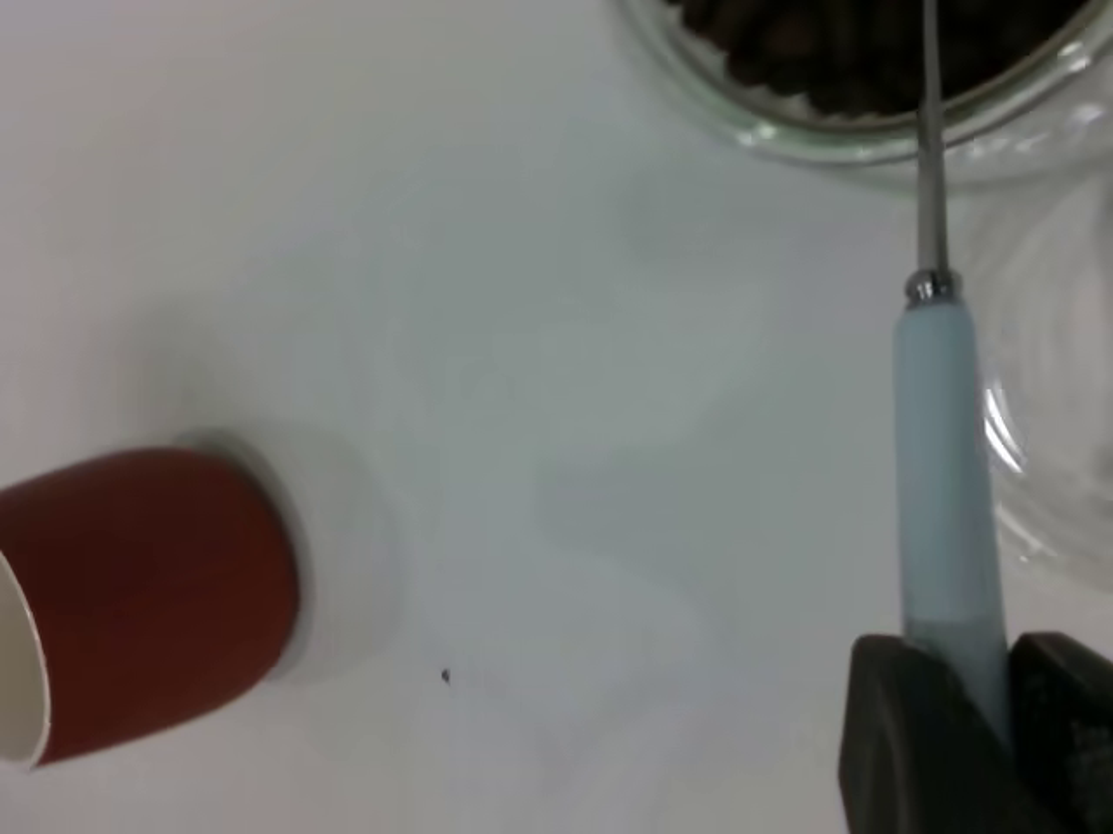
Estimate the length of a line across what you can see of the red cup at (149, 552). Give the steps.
Physical size ≈ 8.8 cm
Edge pixels: (149, 450), (149, 732)
Size in the image = 732 - 450 = 282 px
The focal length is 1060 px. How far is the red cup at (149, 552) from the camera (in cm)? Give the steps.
Depth = focal length * physical size / size in the image = 1060 * 8.8 / 282 = 33.1 cm
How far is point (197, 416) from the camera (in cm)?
37.3
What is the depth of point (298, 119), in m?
0.32
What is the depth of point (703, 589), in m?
0.26
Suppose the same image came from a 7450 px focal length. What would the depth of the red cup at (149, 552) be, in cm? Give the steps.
Depth = focal length * physical size / size in the image = 7450 * 8.8 / 282 = 232.5 cm
